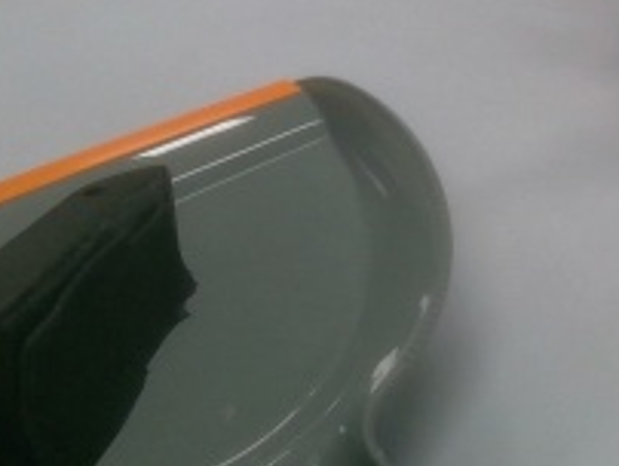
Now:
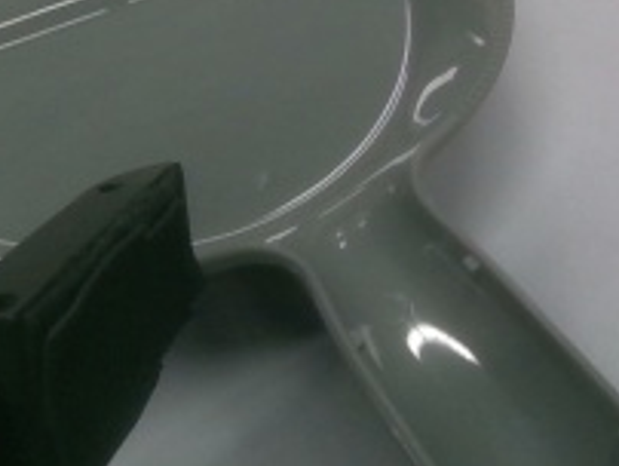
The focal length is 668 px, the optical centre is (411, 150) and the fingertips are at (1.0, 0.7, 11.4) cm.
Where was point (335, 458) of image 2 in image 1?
out of view
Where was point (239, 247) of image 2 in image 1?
out of view
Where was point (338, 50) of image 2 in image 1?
[300, 274]
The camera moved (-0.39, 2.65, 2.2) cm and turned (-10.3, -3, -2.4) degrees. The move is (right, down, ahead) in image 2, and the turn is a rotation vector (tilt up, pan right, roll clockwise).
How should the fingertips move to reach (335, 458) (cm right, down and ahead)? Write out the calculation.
In image 1: out of view, so can't triangulate
Depth by eye ~ 12.4 cm
Right of the camera = (x - centre x) * depth / focal length = (335 - 411) * 12.4 / 668 = -1.4 cm
Down from the camera = (y - centre y) * depth / focal length = (458 - 150) * 12.4 / 668 = 5.7 cm
Offset = (right, down, depth) - fingertips = (-1.4, 5.7, 12.4) - (1.0, 0.7, 11.4) = (-2.4, 5.0, 1.0) cm
If I closed now, would that point be between the fingertips? no
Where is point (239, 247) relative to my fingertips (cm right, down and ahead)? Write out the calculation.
In image 1: out of view, so can't triangulate
Depth by eye ~ 10.2 cm
Right of the camera = (x - centre x) * depth / focal length = (239 - 411) * 10.2 / 668 = -2.6 cm
Down from the camera = (y - centre y) * depth / focal length = (247 - 150) * 10.2 / 668 = 1.5 cm
Offset = (right, down, depth) - fingertips = (-2.6, 1.5, 10.2) - (1.0, 0.7, 11.4) = (-3.6, 0.8, -1.2) cm
If I closed now, would that point be between the fingertips? maybe
